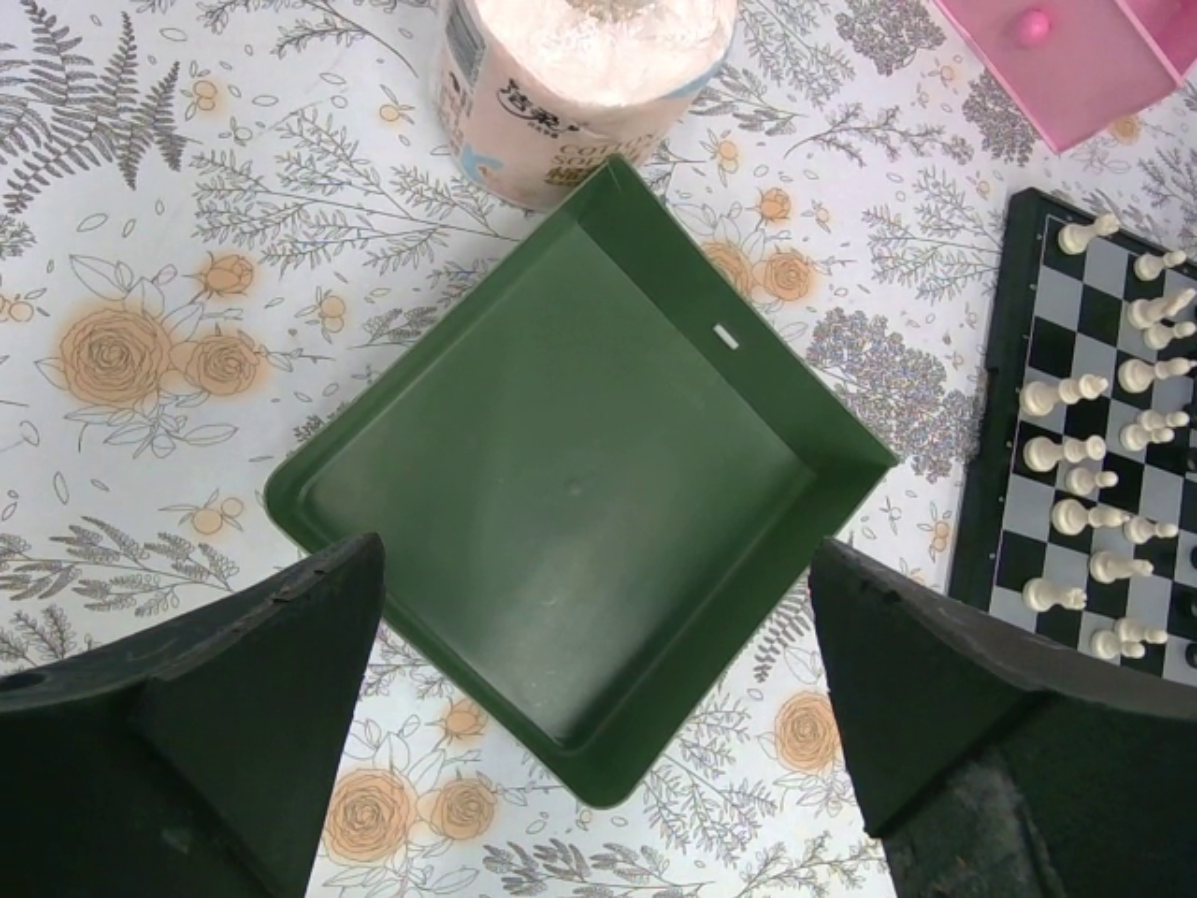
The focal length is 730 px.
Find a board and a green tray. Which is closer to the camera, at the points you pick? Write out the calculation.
Board: at (1057, 326), depth ~ 42.0 cm
Green tray: at (595, 487), depth ~ 34.9 cm
Depths: 34.9 < 42.0
Answer: green tray
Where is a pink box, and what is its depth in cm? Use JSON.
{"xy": [1081, 64], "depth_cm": 40.8}
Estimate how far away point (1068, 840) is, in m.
0.067
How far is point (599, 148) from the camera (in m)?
0.290
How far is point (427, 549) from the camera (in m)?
0.325
